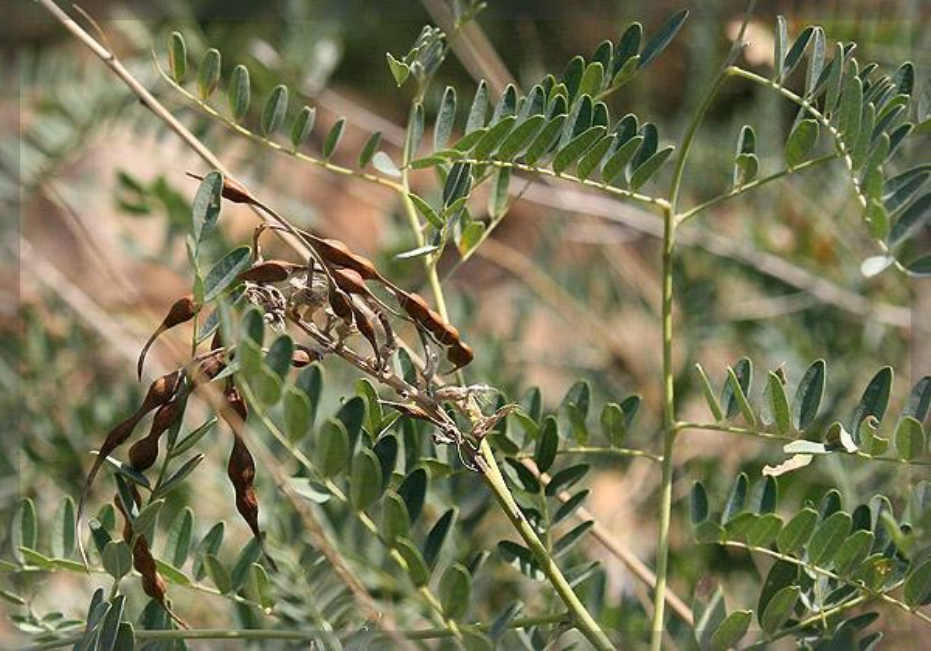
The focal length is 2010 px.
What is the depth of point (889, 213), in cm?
64.7
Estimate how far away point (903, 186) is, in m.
0.646
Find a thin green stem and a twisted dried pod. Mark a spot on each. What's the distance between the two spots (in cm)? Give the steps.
Thin green stem: at (669, 372), depth ≈ 62.5 cm
Twisted dried pod: at (126, 430), depth ≈ 57.6 cm
Difference in the image plane ≈ 16.1 cm
Depth difference = 62.5 - 57.6 = 4.9 cm
Straight-line distance = sqrt(difference in the image plane^2 + depth difference^2) = sqrt(16.1^2 + 4.9^2) = 16.8 cm
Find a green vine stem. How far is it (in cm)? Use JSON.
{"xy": [821, 123], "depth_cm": 63.5}
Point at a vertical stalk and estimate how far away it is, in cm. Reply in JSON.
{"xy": [494, 468], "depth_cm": 58.3}
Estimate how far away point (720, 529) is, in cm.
63.4
